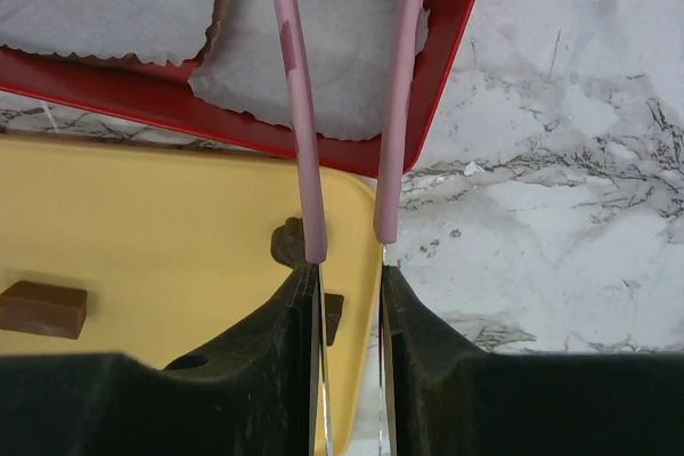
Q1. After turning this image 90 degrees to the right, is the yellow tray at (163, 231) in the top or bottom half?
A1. Top.

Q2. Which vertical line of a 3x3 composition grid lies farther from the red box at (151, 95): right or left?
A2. Right.

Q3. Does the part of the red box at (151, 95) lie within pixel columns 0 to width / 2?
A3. Yes.

